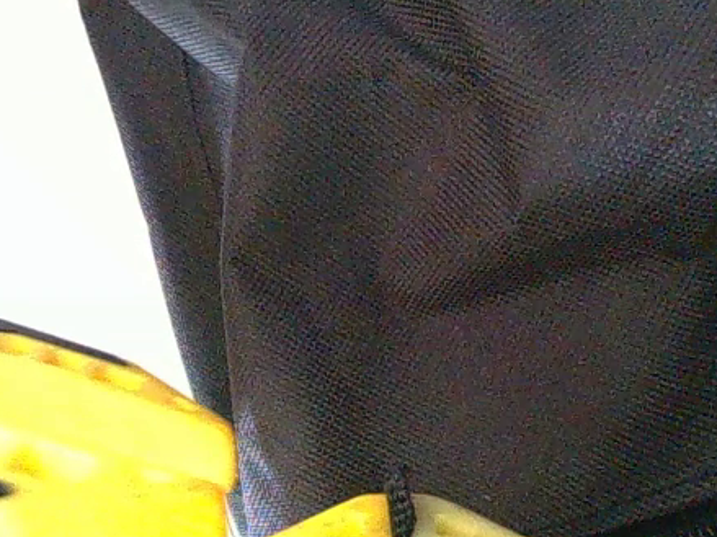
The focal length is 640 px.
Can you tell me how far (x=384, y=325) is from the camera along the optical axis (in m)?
0.135

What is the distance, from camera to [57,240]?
293 millimetres

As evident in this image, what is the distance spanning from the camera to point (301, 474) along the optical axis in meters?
0.130

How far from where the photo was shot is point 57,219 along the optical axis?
0.294m

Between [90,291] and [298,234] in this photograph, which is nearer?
[298,234]

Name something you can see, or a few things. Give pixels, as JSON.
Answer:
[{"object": "thin black zipper pull cord", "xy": [397, 500]}]

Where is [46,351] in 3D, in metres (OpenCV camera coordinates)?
(-0.070, 0.019, 0.146)

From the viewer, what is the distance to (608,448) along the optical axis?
11.5 cm

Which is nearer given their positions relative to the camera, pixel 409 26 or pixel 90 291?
pixel 409 26

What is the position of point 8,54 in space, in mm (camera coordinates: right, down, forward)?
(-165, -101, 316)

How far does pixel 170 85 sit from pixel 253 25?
0.163 feet

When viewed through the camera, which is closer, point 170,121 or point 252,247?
point 252,247

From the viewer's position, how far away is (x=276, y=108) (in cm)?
14.2

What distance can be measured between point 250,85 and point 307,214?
3.1 centimetres

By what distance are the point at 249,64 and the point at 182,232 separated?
5.5 centimetres

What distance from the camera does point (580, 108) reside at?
11.5cm

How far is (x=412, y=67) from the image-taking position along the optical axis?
0.450ft
